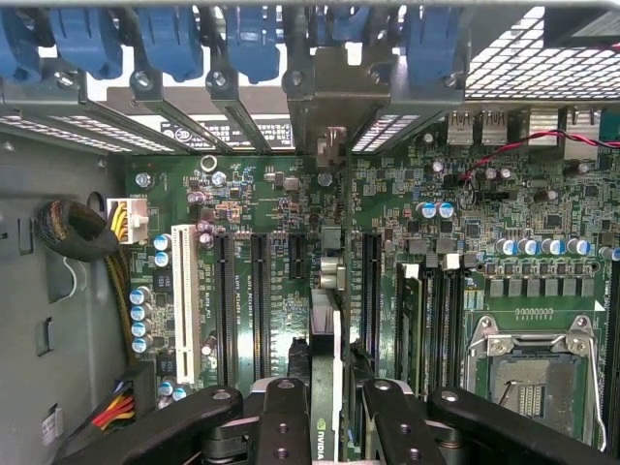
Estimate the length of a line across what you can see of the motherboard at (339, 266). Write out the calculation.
Real span ≈ 27.5 cm
Edge pixels: (131, 248), (611, 291)
Apparent span = √((611 − 131)² + (291 − 248)²) = 482 px
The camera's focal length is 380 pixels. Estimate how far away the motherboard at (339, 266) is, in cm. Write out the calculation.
Distance = focal length × real span / apparent span = 380 × 27.5 / 482 = 21.7 cm
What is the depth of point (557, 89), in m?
0.155
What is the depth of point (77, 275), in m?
0.173
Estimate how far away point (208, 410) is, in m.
0.092
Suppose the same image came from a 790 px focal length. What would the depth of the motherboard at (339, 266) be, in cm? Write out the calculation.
Distance = focal length × real span / apparent span = 790 × 27.5 / 482 = 45.1 cm
